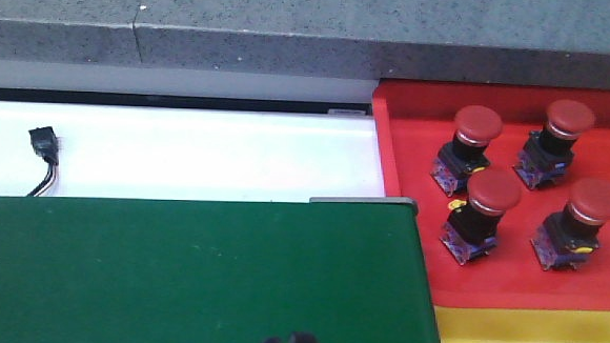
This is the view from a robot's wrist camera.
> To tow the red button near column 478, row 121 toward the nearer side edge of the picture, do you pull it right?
Yes.
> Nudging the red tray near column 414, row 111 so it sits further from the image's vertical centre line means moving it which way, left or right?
Right.
